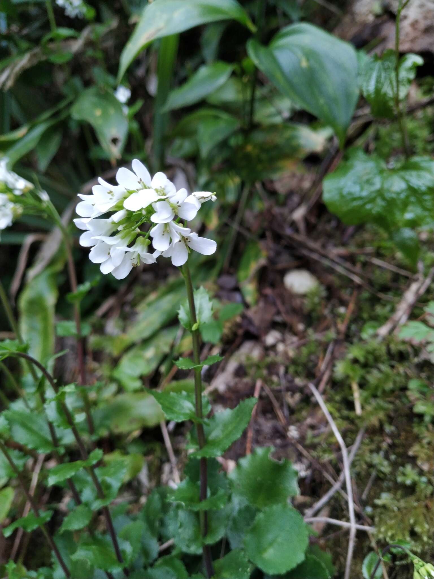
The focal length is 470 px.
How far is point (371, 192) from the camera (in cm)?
20.6
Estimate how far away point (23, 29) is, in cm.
31.4
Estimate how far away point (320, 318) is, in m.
0.236
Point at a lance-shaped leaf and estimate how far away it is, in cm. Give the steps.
Pixel: (312, 72)
Edges: (251, 39), (353, 109)
Size in pixels = sqrt((353 - 251)**2 + (109 - 39)**2) = 124 px
Real size ~ 6.0 cm
Depth = focal length * real size / size in pixels = 470 * 6.0 / 124 = 22.7 cm
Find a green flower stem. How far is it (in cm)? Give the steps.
Pixel: (77, 315)
Edges: (49, 201), (92, 433)
Size in pixels = sqrt((92 - 49)**2 + (433 - 201)**2) = 236 px
Real size ~ 10.4 cm
Depth = focal length * real size / size in pixels = 470 * 10.4 / 236 = 20.7 cm
